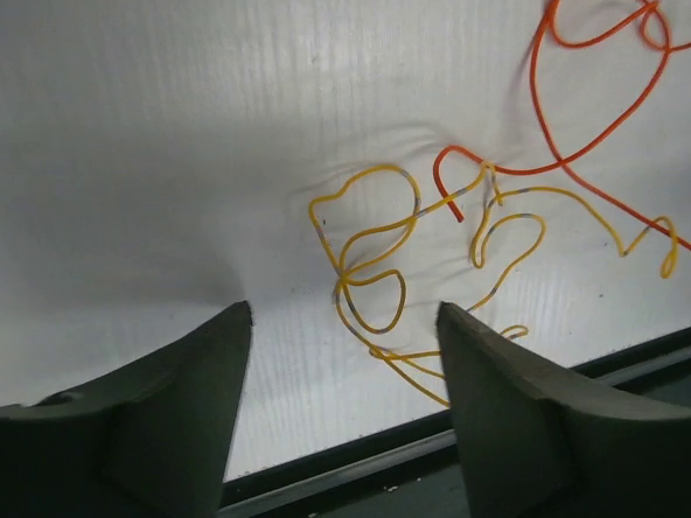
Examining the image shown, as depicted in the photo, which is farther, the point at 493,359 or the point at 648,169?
the point at 648,169

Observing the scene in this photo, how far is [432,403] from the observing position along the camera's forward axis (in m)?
0.207

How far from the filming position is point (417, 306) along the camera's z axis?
18.1 centimetres

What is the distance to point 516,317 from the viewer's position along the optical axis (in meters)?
0.204

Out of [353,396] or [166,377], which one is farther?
[353,396]

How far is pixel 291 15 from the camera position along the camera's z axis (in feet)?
0.403

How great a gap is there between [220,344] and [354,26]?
0.311 ft

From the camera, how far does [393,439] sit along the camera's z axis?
209mm

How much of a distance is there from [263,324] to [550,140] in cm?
12.6

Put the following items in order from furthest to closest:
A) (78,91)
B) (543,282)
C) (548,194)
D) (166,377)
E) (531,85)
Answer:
1. (543,282)
2. (548,194)
3. (531,85)
4. (78,91)
5. (166,377)

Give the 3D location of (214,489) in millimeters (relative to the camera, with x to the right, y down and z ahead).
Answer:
(-31, 55, 108)

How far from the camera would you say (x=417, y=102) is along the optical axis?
14.6cm

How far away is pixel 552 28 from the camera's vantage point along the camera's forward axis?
15.2 centimetres

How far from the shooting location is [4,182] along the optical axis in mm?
115

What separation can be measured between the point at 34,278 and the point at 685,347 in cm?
32.7

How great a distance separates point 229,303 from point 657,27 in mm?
184

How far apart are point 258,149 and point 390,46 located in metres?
0.050

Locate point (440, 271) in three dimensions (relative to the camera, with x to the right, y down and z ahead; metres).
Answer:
(0.037, 0.005, 0.177)

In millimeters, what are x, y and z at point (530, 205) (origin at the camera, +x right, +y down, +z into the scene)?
(73, -21, 180)

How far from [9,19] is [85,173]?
37 mm

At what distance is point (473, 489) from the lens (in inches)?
4.28

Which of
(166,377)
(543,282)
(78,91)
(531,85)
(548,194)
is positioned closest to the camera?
(166,377)

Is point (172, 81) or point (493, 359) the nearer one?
point (493, 359)
